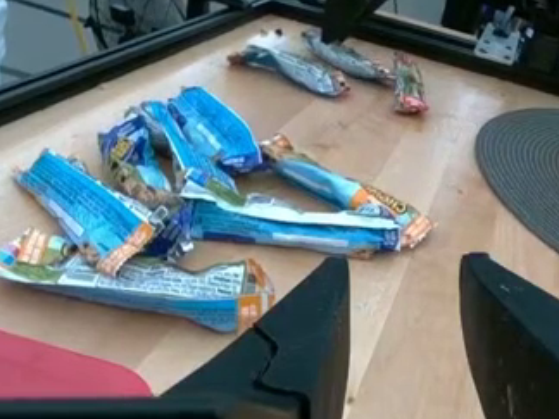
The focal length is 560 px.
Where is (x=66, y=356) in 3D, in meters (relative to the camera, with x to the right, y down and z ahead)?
(-0.062, 0.043, 0.177)

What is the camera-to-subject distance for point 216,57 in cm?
58.0

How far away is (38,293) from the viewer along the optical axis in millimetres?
289

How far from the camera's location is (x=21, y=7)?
291.2 cm

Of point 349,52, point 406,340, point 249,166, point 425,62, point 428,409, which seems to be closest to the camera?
point 428,409

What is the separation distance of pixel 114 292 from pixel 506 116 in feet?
1.418

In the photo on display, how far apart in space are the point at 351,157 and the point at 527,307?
36.7 cm

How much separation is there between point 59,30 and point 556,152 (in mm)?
2677

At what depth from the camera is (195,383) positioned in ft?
0.208

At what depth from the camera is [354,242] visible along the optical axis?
32.9 centimetres

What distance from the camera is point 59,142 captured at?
40.8cm

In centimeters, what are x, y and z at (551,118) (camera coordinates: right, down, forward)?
(28.7, -9.6, 55.4)

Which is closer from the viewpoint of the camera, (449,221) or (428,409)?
(428,409)

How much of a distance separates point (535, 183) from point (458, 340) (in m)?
0.206

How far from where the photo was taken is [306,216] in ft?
1.097

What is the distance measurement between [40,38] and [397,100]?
2464mm

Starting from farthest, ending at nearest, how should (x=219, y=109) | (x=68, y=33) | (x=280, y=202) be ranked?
1. (x=68, y=33)
2. (x=219, y=109)
3. (x=280, y=202)

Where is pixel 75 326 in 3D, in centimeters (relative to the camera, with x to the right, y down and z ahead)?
(-9.3, 5.3, 27.4)

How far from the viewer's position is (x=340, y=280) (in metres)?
0.094

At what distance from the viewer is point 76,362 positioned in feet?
0.580

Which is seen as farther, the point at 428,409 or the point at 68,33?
the point at 68,33

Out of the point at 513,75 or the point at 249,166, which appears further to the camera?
the point at 513,75

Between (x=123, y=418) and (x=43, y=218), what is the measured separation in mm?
326
